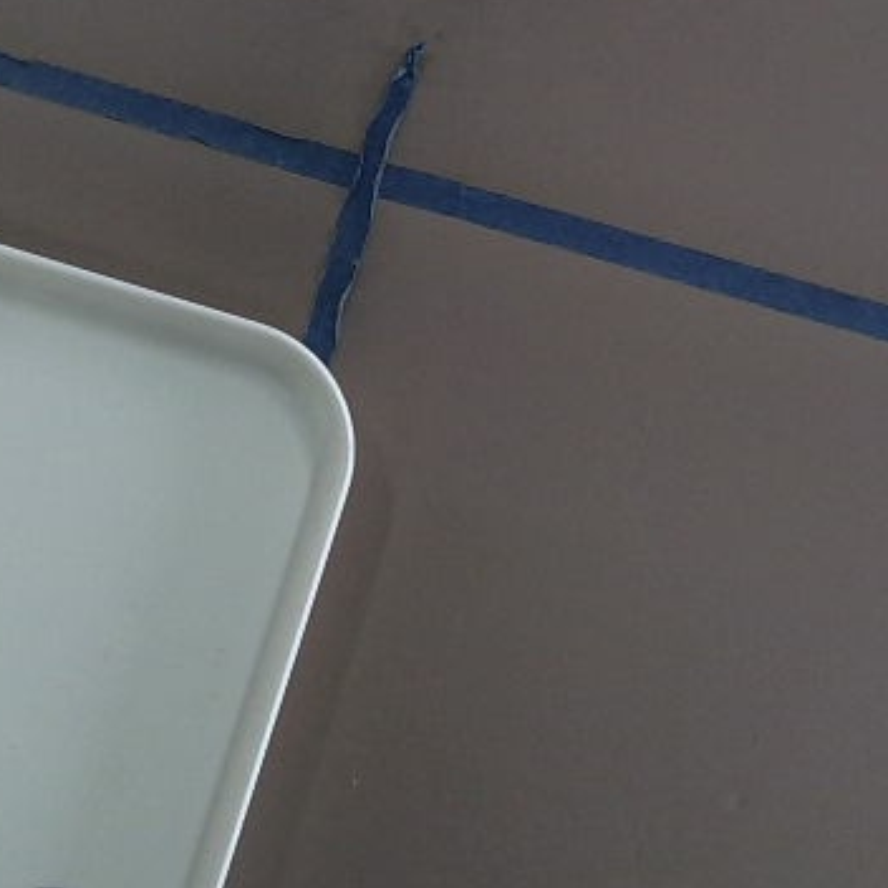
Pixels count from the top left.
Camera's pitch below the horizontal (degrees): 87°
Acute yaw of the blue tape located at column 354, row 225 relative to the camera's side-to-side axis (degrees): 74°
